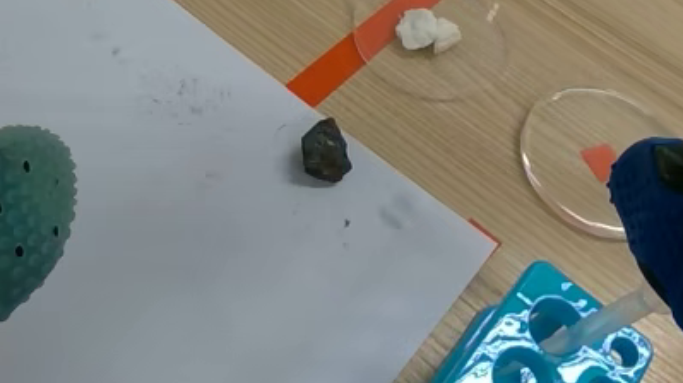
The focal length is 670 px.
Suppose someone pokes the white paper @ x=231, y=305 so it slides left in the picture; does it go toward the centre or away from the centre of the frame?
Away from the centre
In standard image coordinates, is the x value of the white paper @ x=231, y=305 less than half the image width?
Yes
